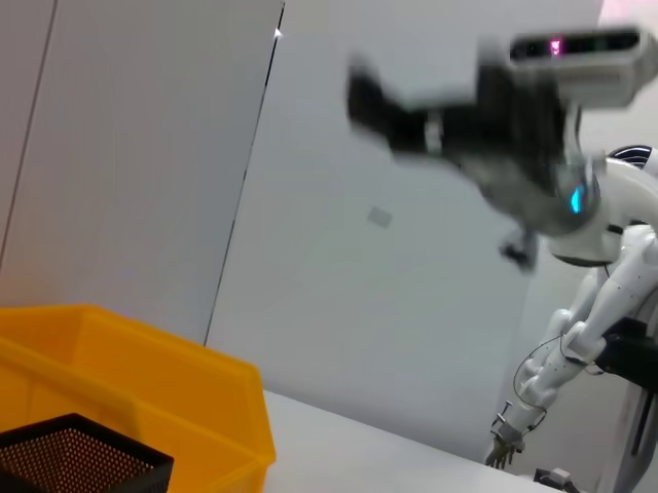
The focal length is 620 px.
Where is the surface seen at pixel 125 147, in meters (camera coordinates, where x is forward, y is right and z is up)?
(0.595, -0.185, 0.096)

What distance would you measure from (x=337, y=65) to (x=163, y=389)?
501 mm

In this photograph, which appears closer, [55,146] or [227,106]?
[55,146]

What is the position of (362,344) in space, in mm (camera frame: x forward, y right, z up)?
(830, 53, -127)

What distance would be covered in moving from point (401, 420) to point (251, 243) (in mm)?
309

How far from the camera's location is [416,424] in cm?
81.5

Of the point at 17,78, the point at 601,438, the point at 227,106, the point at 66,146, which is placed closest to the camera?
the point at 17,78

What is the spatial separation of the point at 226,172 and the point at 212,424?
0.394 meters

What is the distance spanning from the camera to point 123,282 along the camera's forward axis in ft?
2.130

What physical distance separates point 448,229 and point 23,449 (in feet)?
1.932

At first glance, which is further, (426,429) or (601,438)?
(601,438)

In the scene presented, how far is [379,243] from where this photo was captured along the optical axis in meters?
0.823

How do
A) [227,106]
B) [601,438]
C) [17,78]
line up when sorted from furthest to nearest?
[601,438] → [227,106] → [17,78]

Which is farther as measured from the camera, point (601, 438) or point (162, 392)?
point (601, 438)

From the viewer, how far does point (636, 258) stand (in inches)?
71.90

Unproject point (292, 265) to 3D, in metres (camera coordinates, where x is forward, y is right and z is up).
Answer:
(0.850, -0.040, -0.023)

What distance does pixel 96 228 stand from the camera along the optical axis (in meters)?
0.584

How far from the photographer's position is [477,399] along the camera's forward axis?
2.618ft

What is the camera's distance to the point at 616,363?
191.1 cm

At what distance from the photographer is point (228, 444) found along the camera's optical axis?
481mm

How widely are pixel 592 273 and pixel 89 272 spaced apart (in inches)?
74.97

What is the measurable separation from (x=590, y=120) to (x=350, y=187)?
6.557ft

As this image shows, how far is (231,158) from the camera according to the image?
808mm
